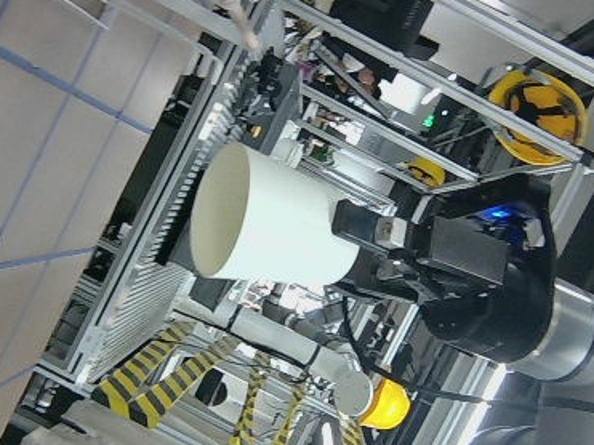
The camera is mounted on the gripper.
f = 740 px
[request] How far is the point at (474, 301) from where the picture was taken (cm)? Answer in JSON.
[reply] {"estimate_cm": 50.8}
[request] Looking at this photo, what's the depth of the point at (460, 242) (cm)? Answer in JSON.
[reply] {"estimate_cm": 47.8}
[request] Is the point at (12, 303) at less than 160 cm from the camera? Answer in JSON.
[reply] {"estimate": true}
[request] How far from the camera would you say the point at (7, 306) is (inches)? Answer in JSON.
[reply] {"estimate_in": 41.5}
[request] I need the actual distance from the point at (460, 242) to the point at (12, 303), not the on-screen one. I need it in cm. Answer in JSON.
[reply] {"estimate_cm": 79.6}
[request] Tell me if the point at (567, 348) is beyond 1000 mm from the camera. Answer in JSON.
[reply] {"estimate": false}
